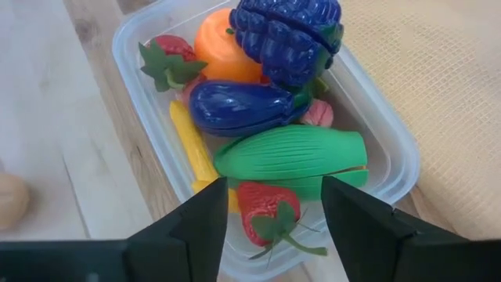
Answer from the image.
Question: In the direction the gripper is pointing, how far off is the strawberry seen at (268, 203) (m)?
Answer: 0.010 meters

